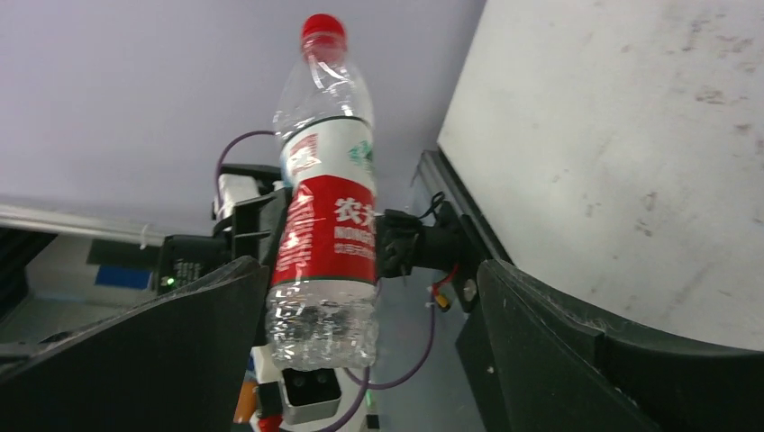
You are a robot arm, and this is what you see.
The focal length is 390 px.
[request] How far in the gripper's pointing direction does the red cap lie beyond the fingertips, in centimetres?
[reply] I'd say 18.8 centimeters.
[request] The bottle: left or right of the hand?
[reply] Left, I think.
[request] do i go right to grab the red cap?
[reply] No.
